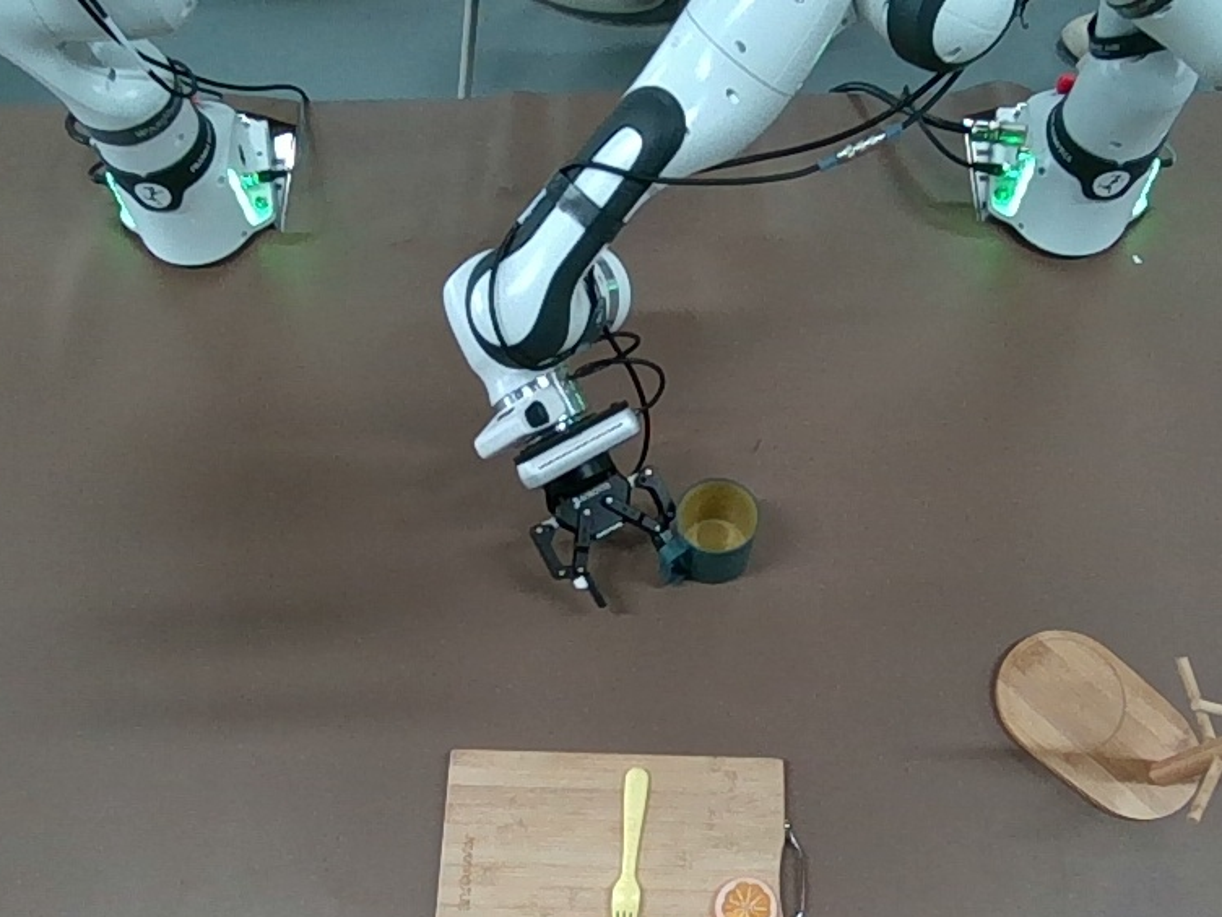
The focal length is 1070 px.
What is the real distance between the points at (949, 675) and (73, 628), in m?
0.918
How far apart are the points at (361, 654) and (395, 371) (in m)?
0.341
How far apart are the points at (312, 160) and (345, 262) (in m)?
0.163
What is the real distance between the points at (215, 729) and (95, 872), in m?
0.172
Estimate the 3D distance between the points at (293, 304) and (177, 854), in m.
0.640
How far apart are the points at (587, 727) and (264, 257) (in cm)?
70.2
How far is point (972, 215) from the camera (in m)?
1.302
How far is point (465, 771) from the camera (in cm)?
105.4
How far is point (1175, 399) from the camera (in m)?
1.207
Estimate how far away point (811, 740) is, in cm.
107.9
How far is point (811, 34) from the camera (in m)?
0.811
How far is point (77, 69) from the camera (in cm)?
104.7
